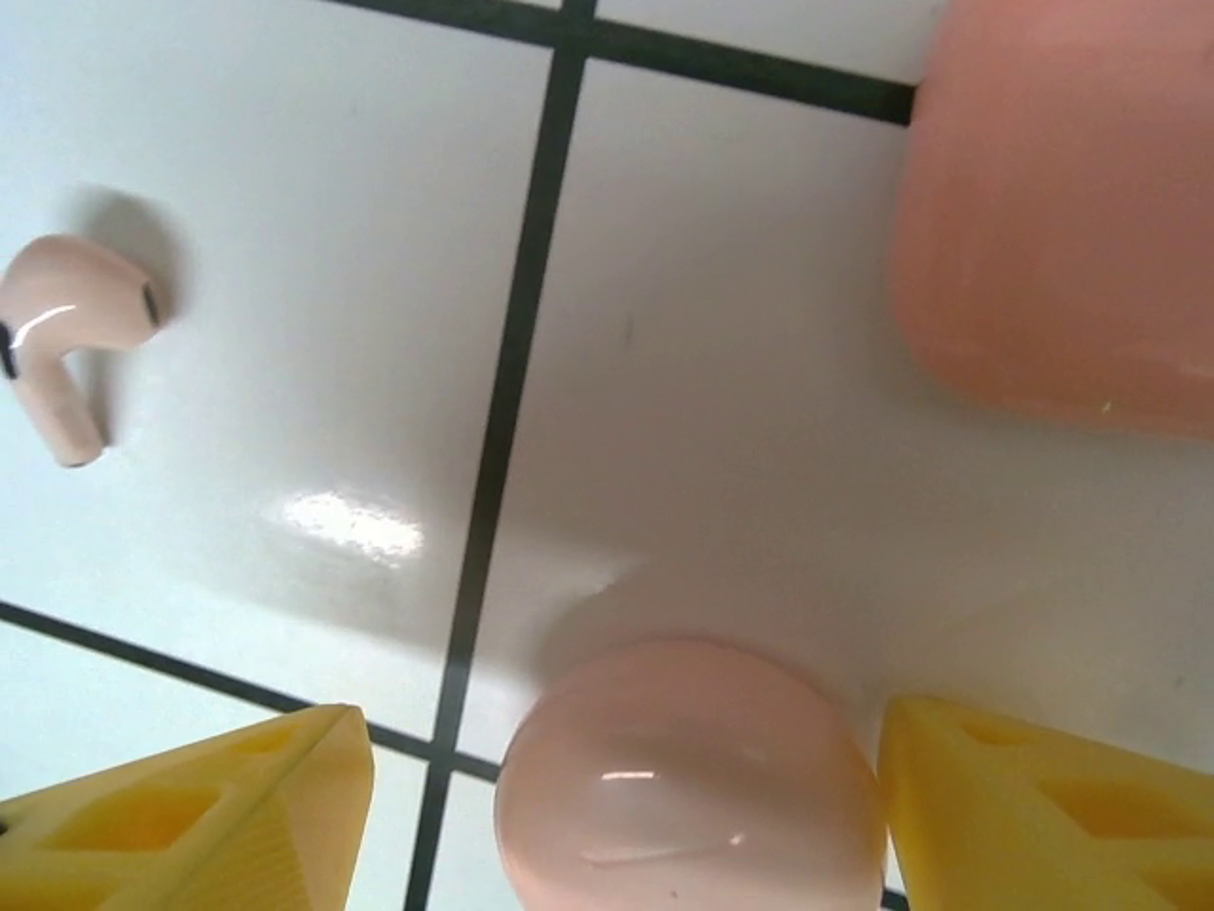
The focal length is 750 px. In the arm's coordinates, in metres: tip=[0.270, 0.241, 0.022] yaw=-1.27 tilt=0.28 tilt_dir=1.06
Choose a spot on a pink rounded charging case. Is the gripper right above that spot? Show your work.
Pink rounded charging case: at (693, 788)
Spot straight below the gripper: (623, 740)
Error right in the picture: about 0.009 m
Error up in the picture: about -0.004 m
Picture right, in the arm's axes = (cos(yaw), sin(yaw)) = (cos(-1.27), sin(-1.27)) = (0.296, -0.955)
Picture up, in the arm's axes = (-sin(yaw), cos(yaw)) = (0.955, 0.296)
Move = error right * picture right + error up * picture up = 0.009 * (0.296, -0.955) + (-0.004) * (0.955, 0.296) = (-0.001, -0.010) m
Target = tip + move = (0.270, 0.241) + (-0.001, -0.010) = (0.269, 0.231) m
Distance to move = sqrt((-0.001)^2 + (-0.010)^2) = 0.010 m
Lined up (within 0.02 m)? 0.010 < 0.02, so yes
